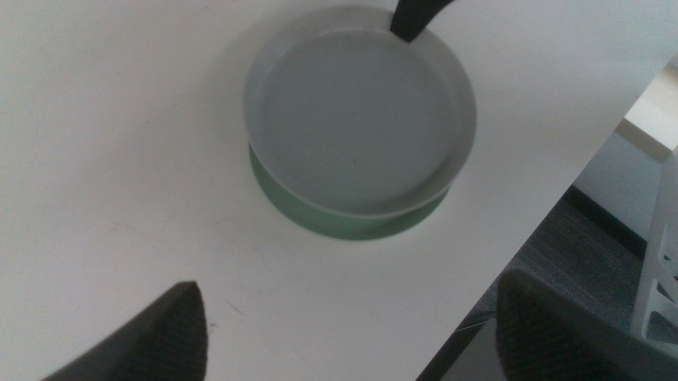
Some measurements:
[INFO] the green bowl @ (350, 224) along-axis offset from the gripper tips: 25 cm
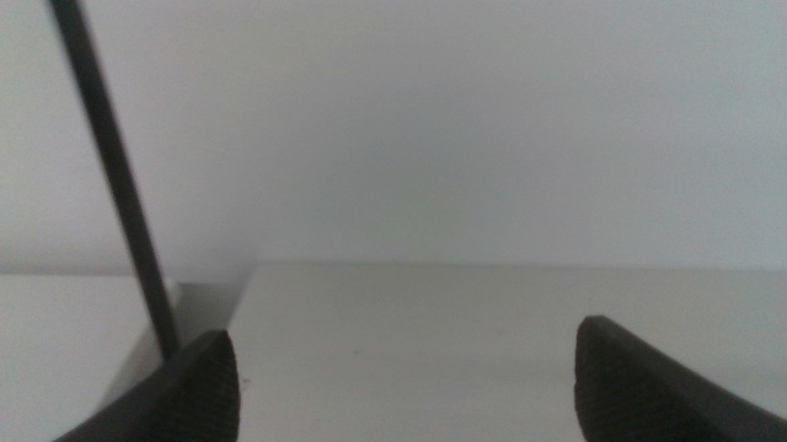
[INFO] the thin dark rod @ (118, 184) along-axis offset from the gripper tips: 33 cm
